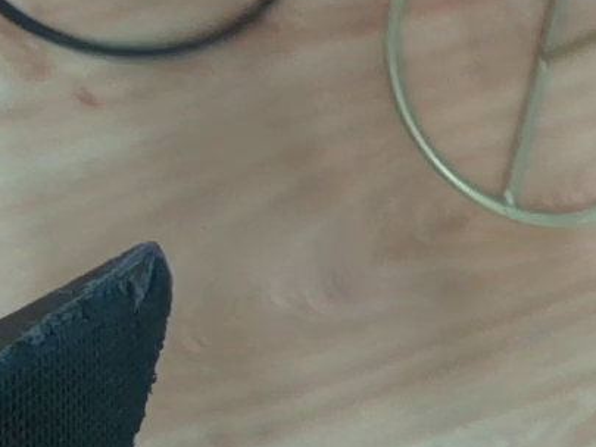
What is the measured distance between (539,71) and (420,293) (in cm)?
11.0

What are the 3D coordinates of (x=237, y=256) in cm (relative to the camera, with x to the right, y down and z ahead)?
(-2.1, 1.2, 37.0)

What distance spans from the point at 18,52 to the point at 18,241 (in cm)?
6.8

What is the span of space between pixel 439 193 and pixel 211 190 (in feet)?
0.302

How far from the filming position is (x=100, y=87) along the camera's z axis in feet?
1.196

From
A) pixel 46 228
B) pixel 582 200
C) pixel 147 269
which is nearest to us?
pixel 147 269

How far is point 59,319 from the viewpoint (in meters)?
0.115

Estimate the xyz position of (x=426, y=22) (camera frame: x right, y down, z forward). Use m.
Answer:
(0.054, -0.084, 0.395)

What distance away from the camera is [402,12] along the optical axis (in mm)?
393

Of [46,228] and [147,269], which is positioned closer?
[147,269]

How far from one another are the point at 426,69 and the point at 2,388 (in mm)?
314

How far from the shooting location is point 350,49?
15.22 inches

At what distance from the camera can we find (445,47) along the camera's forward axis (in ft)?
1.297

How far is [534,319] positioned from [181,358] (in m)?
0.143

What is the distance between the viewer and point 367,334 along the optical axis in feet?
1.241

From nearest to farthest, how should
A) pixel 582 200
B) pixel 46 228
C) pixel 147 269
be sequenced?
pixel 147 269, pixel 46 228, pixel 582 200

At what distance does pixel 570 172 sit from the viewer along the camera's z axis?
1.324 feet

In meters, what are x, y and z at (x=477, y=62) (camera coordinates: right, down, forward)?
(0.077, -0.069, 0.398)

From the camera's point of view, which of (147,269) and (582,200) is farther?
(582,200)

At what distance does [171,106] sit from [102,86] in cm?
2.6

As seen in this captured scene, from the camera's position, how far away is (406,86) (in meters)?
0.390

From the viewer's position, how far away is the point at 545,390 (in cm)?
39.2
